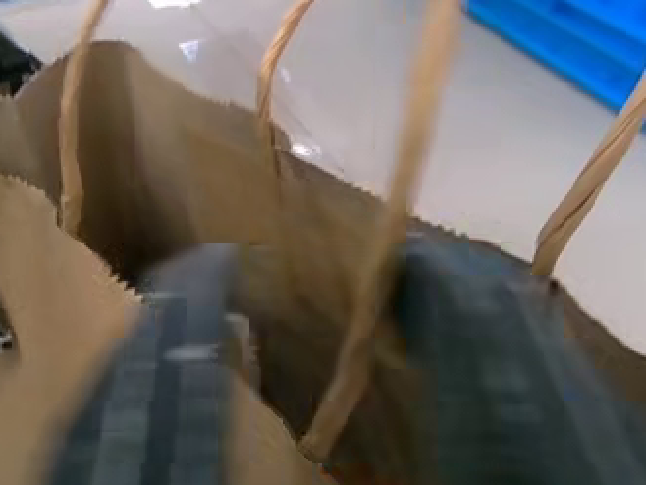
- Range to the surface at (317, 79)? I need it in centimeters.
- It's about 50.5 cm away.
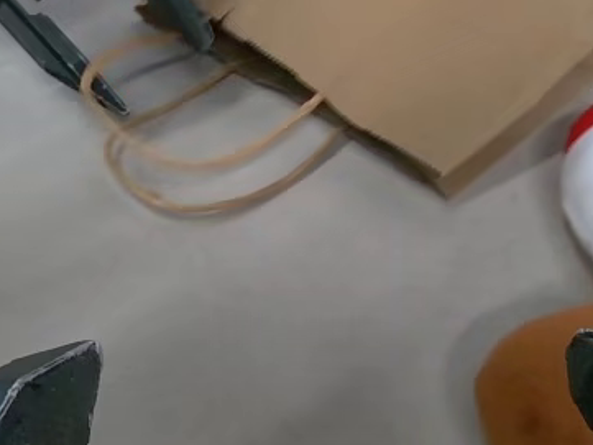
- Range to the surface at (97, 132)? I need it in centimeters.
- It's about 28.9 cm away.
